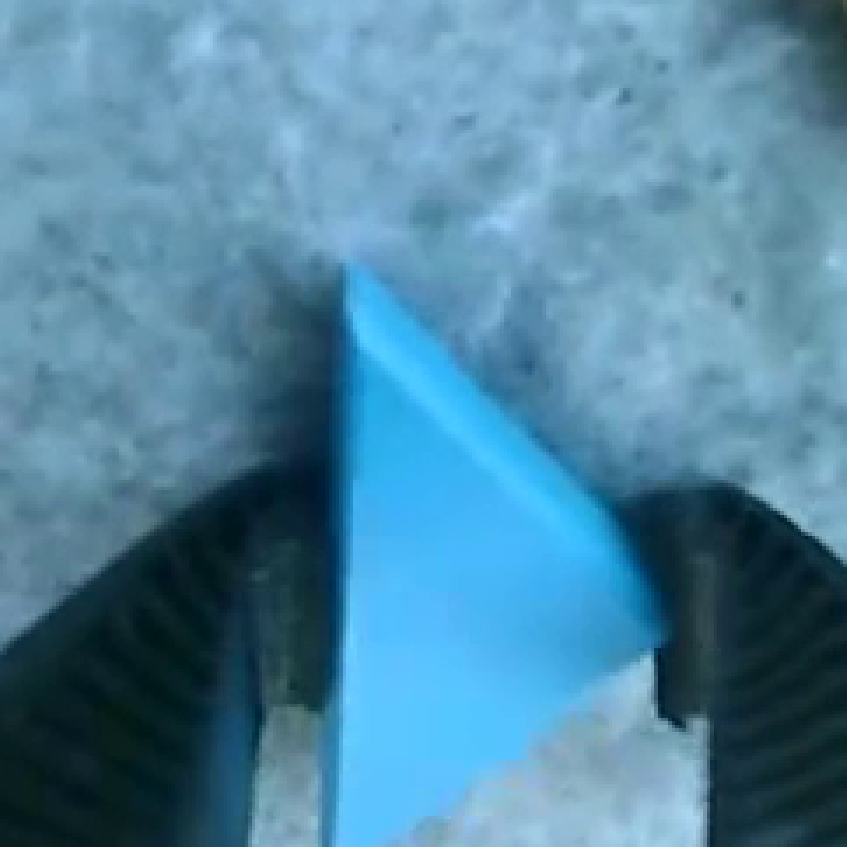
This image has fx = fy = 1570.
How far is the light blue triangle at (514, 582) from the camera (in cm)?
11.1
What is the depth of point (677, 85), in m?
0.105
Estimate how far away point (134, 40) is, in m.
0.102
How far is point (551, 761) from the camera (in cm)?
12.4
